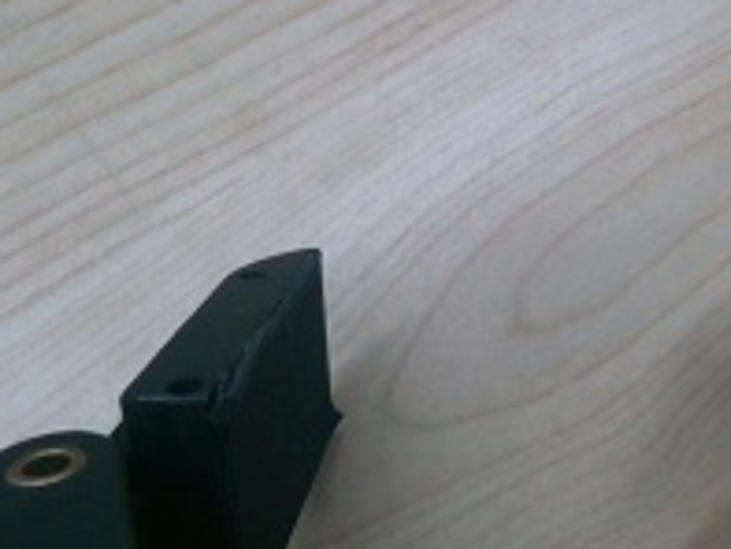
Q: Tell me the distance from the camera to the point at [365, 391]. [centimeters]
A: 11.0 cm.
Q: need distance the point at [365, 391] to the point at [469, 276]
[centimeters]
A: 2.2 cm.
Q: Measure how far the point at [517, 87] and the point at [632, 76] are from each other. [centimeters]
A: 1.9 cm.
